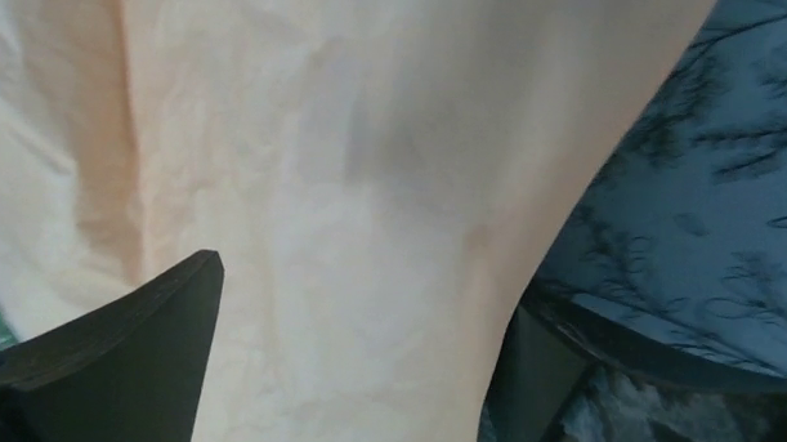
Question: hmm, the paper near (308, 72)... left of my hand or right?
Answer: Going by the photo, left.

